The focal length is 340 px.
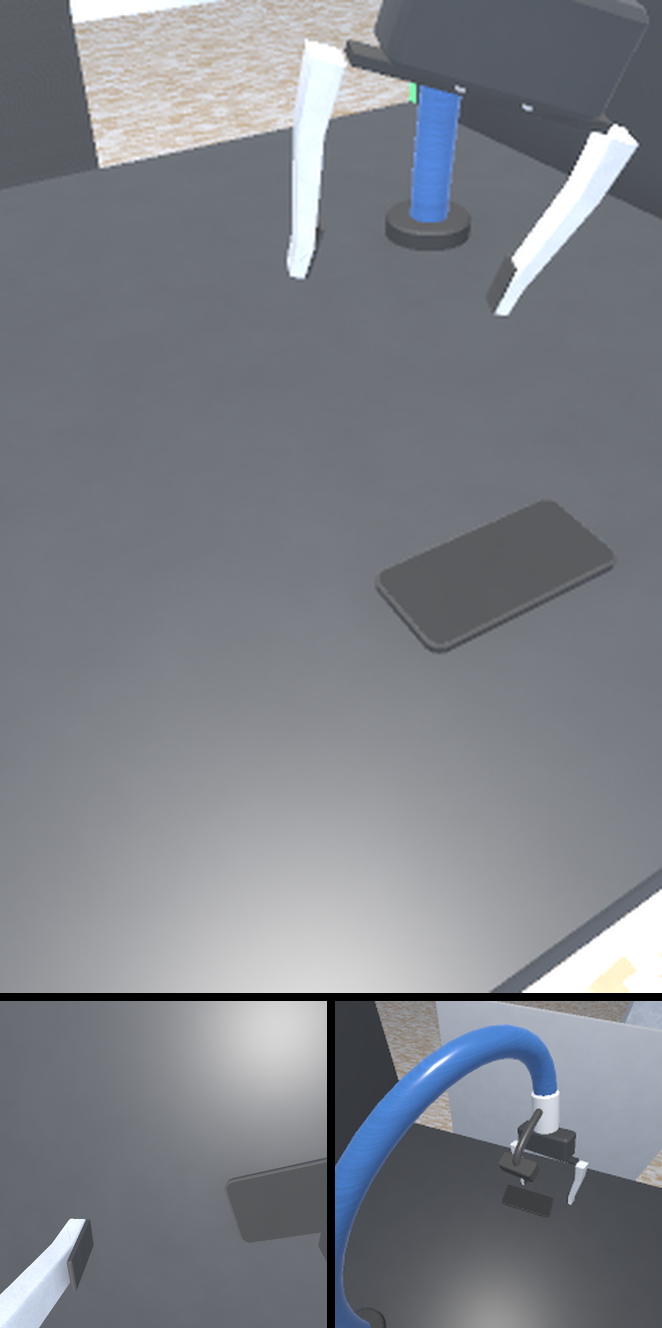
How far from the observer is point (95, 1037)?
0.342 meters

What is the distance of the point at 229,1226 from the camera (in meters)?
0.357

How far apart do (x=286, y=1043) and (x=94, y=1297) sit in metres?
0.384

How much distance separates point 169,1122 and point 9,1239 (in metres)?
0.292

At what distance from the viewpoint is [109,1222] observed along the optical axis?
410 mm

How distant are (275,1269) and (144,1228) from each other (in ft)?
0.492

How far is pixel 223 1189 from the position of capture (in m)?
0.346

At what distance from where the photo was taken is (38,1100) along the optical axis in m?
0.389

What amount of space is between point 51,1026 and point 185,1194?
0.219 m

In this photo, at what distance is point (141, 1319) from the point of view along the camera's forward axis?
17.47 inches

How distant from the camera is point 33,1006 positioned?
35.4cm

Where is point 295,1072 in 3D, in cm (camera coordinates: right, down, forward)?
(11.3, -7.9, 28.7)

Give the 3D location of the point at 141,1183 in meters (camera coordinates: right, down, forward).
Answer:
(-0.023, 0.021, 0.377)

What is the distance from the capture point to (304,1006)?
27.0cm

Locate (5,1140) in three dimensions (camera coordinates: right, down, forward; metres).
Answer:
(-0.190, -0.028, 0.425)

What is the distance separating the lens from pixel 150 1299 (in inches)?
16.82
